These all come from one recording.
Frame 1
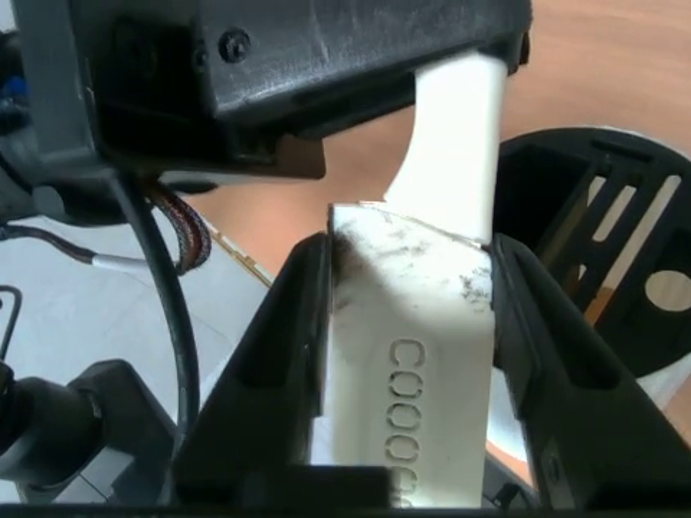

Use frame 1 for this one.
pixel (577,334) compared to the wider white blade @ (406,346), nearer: Pixel (577,334).
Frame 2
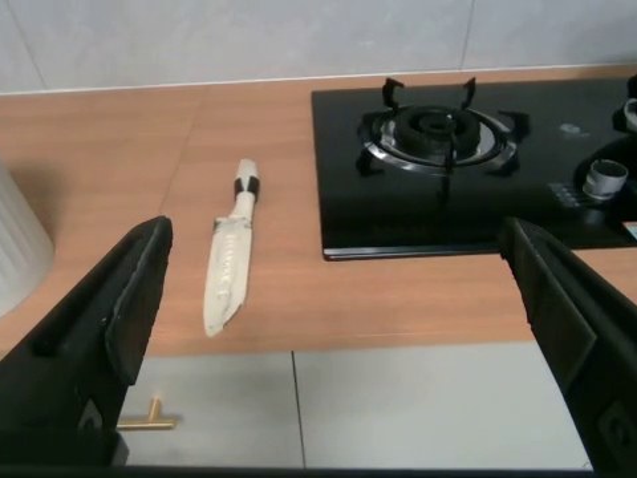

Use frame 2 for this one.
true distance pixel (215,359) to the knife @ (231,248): 11.2 centimetres.
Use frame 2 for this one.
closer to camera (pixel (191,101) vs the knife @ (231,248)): The knife @ (231,248).
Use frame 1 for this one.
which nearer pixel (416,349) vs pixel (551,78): Pixel (416,349).
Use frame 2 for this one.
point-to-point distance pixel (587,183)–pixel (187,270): 48.2 centimetres.
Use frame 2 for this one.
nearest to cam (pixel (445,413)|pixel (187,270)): Pixel (187,270).
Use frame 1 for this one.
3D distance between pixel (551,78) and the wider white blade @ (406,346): 56.6 centimetres.
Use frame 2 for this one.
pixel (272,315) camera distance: 40.3 centimetres.
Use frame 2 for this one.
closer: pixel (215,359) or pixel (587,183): Pixel (215,359).
